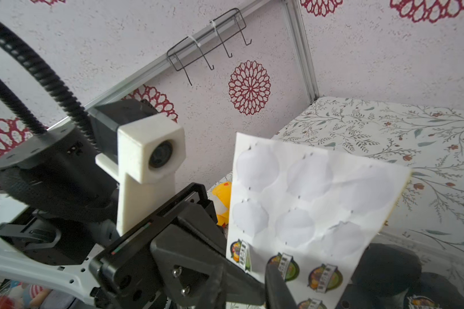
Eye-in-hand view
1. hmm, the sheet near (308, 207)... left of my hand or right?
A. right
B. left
A
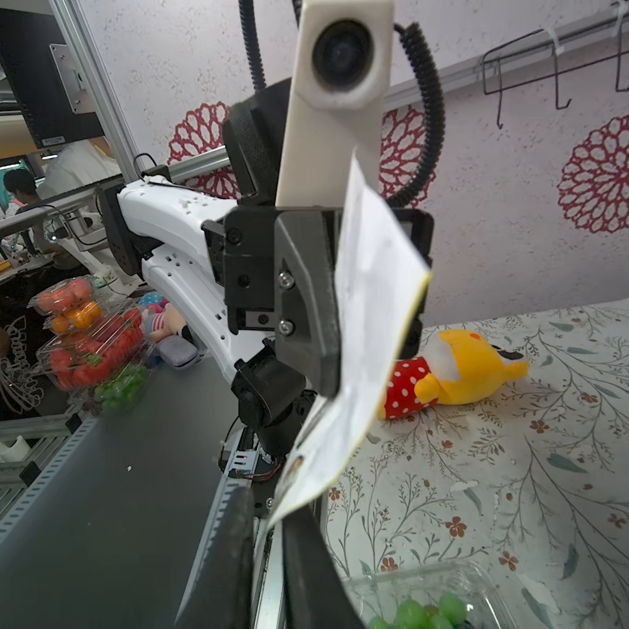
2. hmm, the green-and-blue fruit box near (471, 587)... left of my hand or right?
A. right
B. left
A
